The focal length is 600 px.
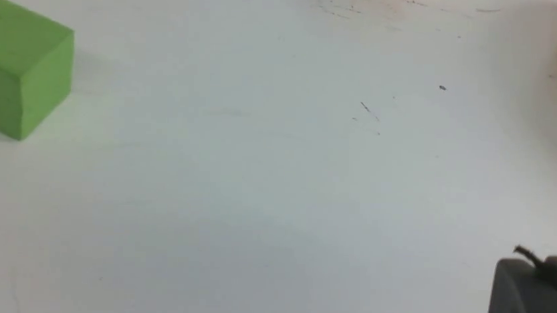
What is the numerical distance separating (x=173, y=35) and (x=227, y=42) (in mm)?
28

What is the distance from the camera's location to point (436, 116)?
329mm

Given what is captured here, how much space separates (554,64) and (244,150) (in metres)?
0.254

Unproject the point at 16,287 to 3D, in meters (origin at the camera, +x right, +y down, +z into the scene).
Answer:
(-0.085, 0.043, 0.202)

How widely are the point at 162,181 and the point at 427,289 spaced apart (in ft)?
0.385

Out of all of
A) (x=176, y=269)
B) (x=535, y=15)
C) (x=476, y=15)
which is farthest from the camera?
(x=535, y=15)

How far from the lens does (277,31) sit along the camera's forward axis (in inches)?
13.28

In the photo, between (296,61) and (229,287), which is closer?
(229,287)

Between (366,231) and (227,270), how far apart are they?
0.218 feet

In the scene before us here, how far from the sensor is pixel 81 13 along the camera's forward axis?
29.9 centimetres

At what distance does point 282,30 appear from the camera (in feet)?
1.114

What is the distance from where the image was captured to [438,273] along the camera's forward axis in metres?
0.255

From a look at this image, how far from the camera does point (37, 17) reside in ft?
0.779

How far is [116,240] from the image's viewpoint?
0.731 feet

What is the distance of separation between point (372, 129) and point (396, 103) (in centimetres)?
3.0

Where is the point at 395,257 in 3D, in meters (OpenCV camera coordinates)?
(0.050, 0.043, 0.254)

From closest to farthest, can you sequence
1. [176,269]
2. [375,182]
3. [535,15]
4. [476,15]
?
[176,269]
[375,182]
[476,15]
[535,15]

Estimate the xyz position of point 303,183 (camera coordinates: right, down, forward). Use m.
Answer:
(0.011, 0.012, 0.267)

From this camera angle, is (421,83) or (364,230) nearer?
(364,230)

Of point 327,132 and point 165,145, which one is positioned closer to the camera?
point 165,145

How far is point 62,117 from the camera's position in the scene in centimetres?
25.3

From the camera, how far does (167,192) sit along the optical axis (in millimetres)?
243

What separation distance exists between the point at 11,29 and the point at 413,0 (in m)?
0.268
